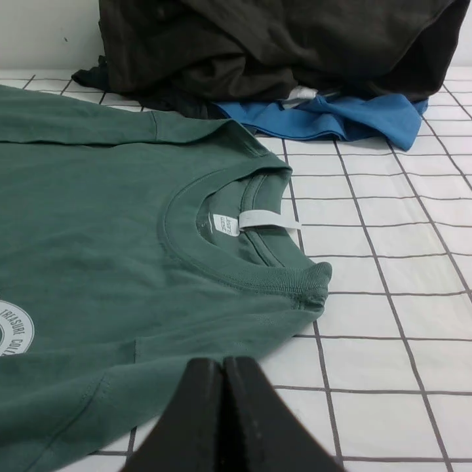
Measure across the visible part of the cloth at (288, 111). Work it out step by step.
True size ≈ 19.4 cm
Edges: (217, 105), (420, 124)
Size in pixels = √((420 − 217)² + (124 − 105)²) = 204 px
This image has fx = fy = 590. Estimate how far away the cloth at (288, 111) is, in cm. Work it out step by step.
Depth = focal length × true size ÷ size in pixels = 590 × 19.4 ÷ 204 = 56.1 cm
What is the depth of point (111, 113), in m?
0.59
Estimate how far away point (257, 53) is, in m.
0.59
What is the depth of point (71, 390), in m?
0.29
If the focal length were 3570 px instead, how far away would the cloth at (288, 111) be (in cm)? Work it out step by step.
Depth = focal length × true size ÷ size in pixels = 3570 × 19.4 ÷ 204 = 339.5 cm
